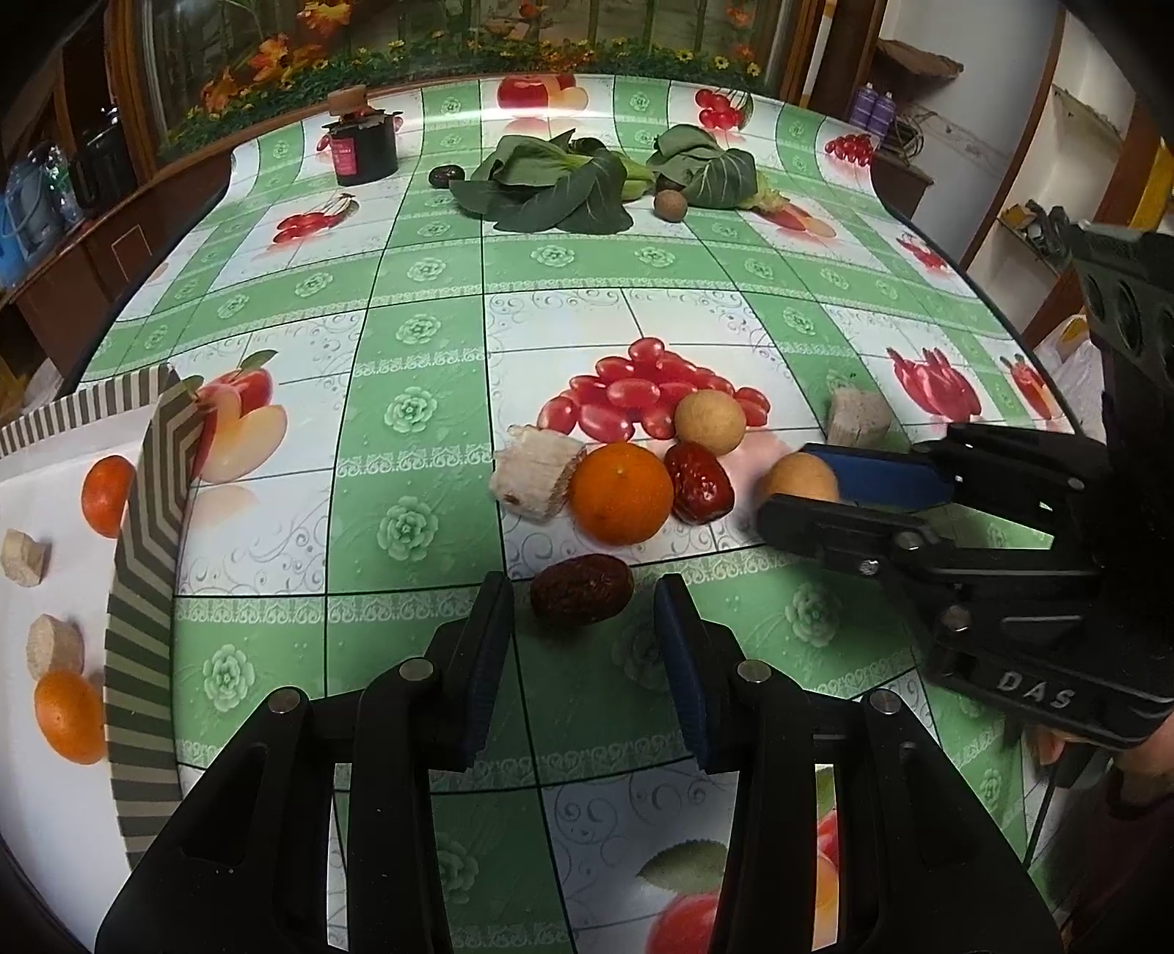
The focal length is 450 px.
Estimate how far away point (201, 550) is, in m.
0.120
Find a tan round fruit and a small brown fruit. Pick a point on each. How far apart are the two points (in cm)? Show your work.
Tan round fruit: pixel (706, 419), depth ≈ 14.4 cm
Small brown fruit: pixel (670, 207), depth ≈ 25.5 cm
Offset across the image ≈ 16.0 cm
Depth offset = 25.5 - 14.4 = 11.1 cm
Distance = √(offset across the image² + depth offset²) = √(16.0² + 11.1²) = 19.5 cm
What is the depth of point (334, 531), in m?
0.132
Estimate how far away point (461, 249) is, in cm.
22.4
